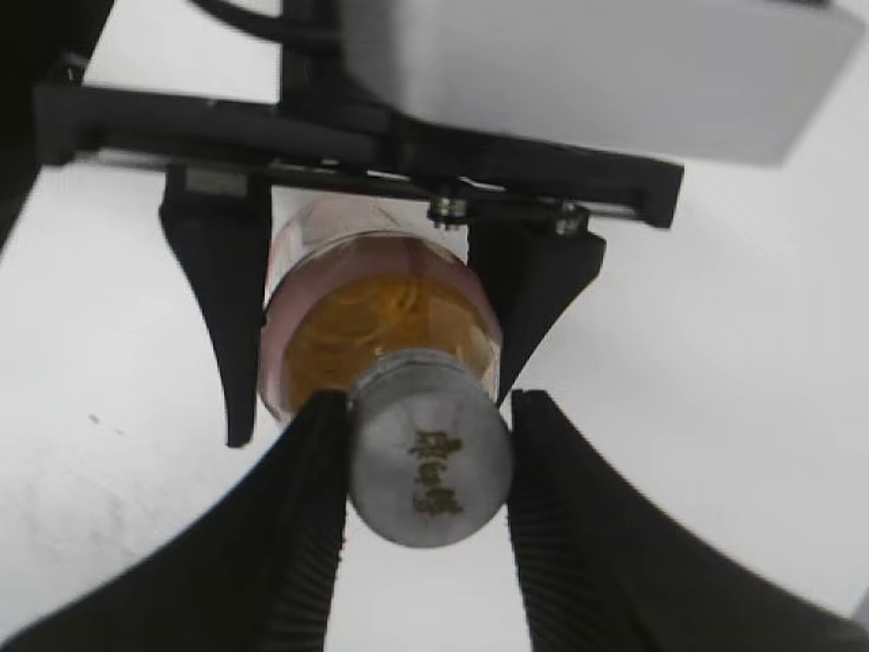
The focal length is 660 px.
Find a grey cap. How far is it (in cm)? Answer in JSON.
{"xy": [432, 447], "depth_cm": 10.4}
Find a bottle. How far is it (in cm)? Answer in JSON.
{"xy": [378, 315], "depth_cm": 14.3}
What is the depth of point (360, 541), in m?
0.346
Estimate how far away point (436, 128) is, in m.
0.129
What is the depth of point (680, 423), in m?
0.372
